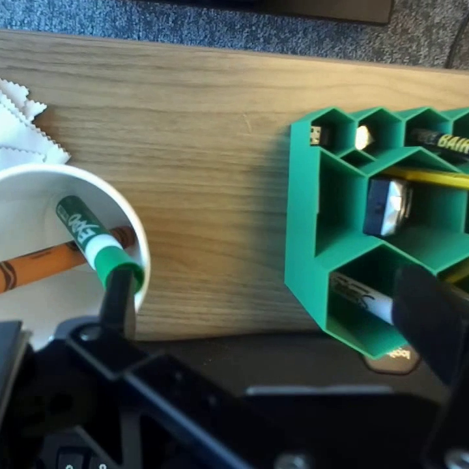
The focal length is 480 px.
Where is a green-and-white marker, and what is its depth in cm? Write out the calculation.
Position in the image: (100, 248)
Edges: (85, 257), (110, 235)
Span in the image = √((110 - 85)² + (257 - 235)²) = 33 px
Actual span ≈ 1.6 cm
Depth = focal length · actual span / span in the image = 480 · 1.6 / 33 = 23.3 cm
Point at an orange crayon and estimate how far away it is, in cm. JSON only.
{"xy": [8, 274], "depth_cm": 22.2}
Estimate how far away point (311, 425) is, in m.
0.086
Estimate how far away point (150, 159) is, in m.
0.311
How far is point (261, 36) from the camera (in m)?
1.005
